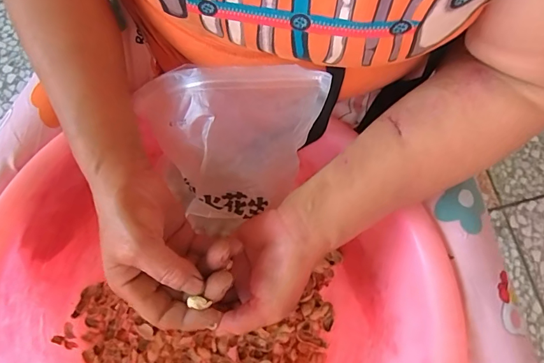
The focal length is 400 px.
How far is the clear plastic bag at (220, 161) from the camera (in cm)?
36.2
